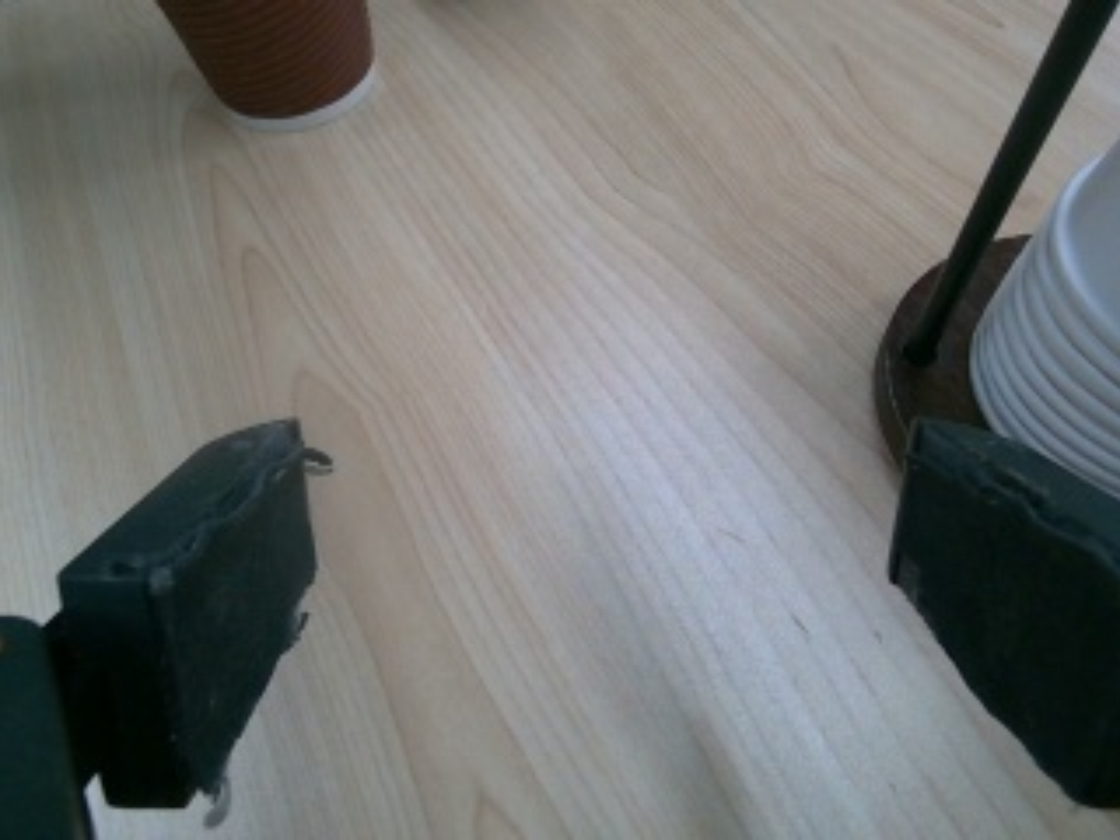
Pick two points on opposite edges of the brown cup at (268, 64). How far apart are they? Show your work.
Real size: about 6.1 cm
Endpoints: (197, 64), (369, 64)
Size in pixels = 369 - 197 = 172 px
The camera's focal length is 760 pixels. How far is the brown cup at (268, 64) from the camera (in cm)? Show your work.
Depth = focal length * real size / size in pixels = 760 * 6.1 / 172 = 27.0 cm
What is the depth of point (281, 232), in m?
0.257
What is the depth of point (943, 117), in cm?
25.9
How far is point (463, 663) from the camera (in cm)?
17.6
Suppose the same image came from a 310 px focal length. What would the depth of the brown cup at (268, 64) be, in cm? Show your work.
Depth = focal length * real size / size in pixels = 310 * 6.1 / 172 = 11.0 cm
